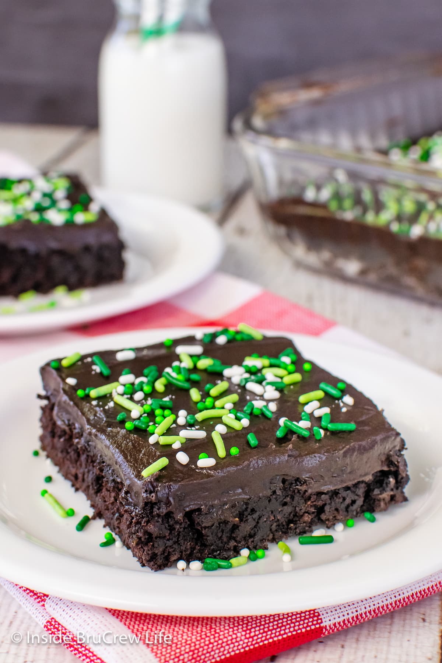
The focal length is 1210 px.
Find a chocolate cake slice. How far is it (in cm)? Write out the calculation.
Pixel: (216, 445)
Opposite edges: (44, 426), (404, 463)
Size in the image = sqrt((404 - 44)**2 + (463 - 426)**2) = 362 px
Physical size ~ 8.5 cm
Depth = focal length * physical size / size in the image = 1210 * 8.5 / 362 = 28.4 cm
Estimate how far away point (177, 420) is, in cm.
28.3
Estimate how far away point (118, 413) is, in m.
0.289
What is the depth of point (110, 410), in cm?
29.0
